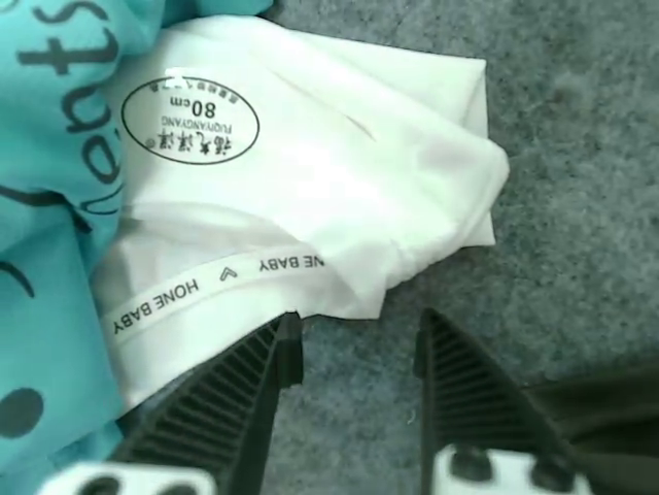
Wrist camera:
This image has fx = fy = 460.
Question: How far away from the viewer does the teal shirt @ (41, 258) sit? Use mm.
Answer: 115 millimetres

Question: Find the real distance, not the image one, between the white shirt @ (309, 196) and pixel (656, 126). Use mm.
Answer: 118 millimetres

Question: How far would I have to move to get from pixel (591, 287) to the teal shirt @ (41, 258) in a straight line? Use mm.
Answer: 162 millimetres

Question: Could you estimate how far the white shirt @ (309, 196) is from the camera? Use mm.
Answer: 121 millimetres

